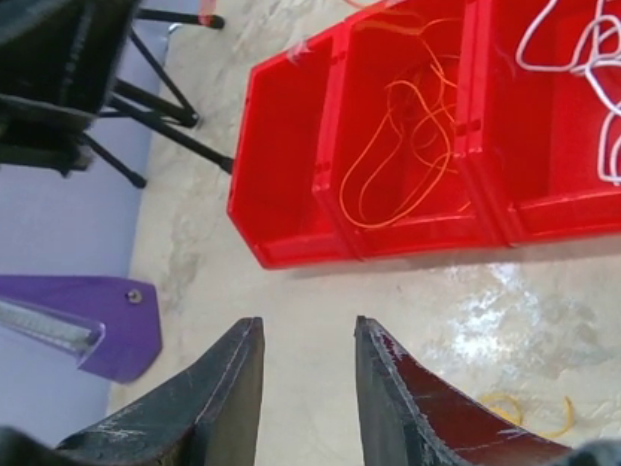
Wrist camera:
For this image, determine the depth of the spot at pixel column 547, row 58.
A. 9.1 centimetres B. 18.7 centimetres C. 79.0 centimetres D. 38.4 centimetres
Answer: D
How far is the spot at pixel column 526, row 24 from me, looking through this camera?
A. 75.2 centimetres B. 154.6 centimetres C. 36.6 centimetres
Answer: C
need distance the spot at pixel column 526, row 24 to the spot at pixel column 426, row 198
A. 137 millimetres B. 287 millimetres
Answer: A
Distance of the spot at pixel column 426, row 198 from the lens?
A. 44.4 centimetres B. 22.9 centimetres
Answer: A
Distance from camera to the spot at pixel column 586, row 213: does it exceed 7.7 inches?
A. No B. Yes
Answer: B
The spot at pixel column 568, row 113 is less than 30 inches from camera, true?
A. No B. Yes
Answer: B
